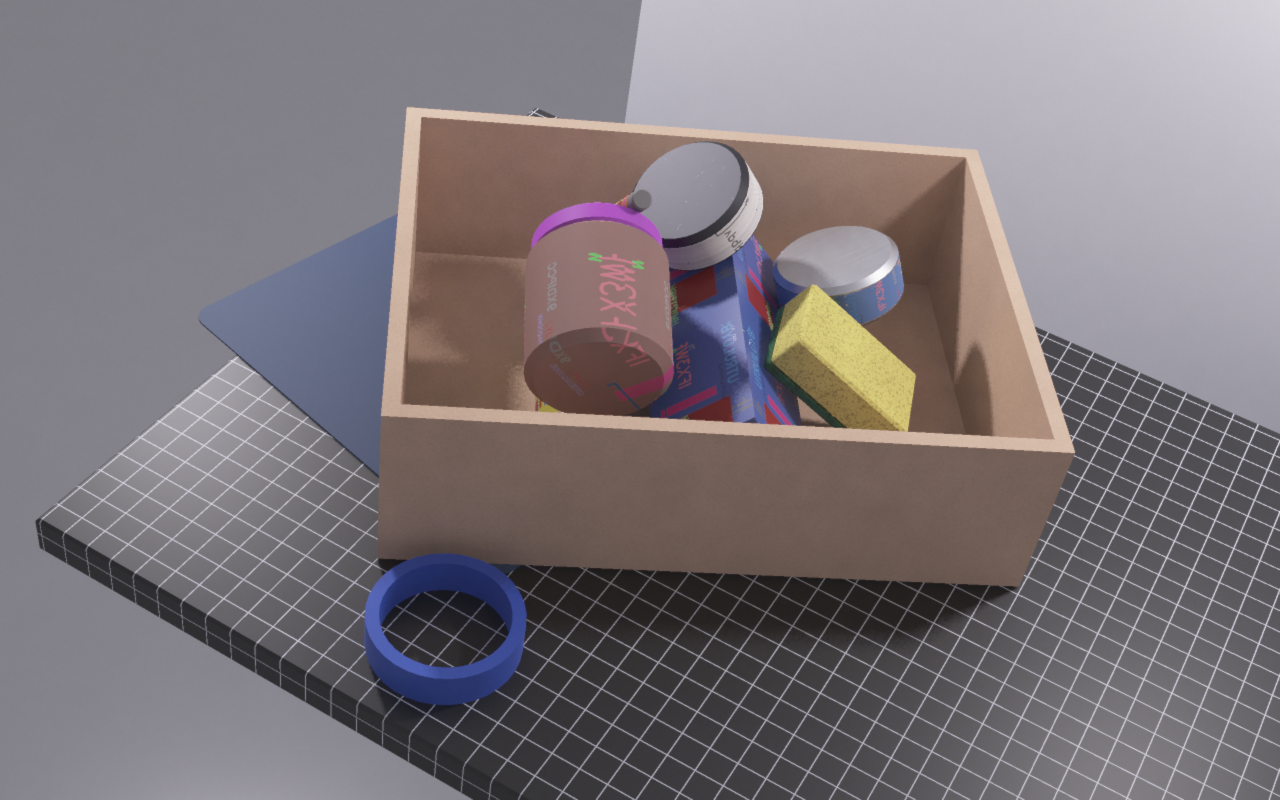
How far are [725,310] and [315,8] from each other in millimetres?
1989

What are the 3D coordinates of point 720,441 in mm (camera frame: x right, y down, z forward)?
(46, 24, 985)

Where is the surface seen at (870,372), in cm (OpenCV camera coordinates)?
(14.6, -1.7, 109.7)

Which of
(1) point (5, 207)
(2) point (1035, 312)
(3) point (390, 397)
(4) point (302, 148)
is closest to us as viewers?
(3) point (390, 397)

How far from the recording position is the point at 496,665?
38.01 inches

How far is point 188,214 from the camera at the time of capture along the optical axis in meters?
2.466

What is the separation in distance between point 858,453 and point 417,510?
0.849 ft

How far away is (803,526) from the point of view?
103.9 cm

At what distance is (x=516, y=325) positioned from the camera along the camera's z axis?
120.4 cm

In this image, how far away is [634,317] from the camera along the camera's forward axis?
101.0 cm

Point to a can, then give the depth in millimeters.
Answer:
(702,203), 1114 millimeters

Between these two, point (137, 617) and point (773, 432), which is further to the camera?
point (137, 617)

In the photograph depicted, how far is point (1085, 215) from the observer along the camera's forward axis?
1433 millimetres

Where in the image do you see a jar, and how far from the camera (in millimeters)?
(597, 311), 1005 millimeters

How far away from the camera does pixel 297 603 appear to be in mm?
1010

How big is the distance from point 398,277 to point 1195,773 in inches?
21.72

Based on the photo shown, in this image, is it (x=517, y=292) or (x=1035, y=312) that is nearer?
(x=517, y=292)

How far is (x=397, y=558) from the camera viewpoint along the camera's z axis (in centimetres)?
104.1

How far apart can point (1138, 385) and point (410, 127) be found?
0.548 metres
